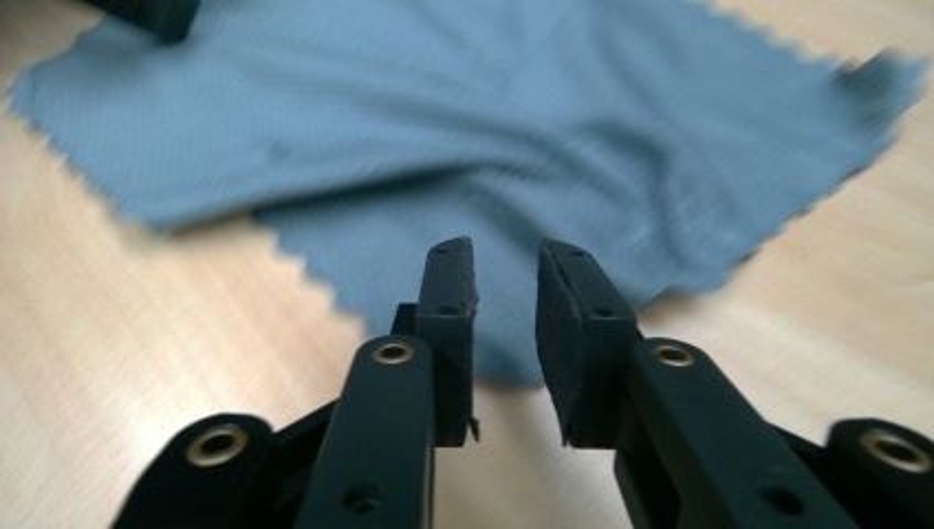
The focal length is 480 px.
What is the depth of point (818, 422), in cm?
12.1
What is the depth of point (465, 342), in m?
0.074
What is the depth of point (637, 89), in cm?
17.6
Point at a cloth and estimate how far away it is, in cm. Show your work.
Position in the image: (609, 126)
Edge pixels: (100, 191), (831, 191)
Apparent size = 831 - 100 = 731 px
Actual size ~ 23.9 cm
Distance = focal length * actual size / apparent size = 480 * 23.9 / 731 = 15.7 cm
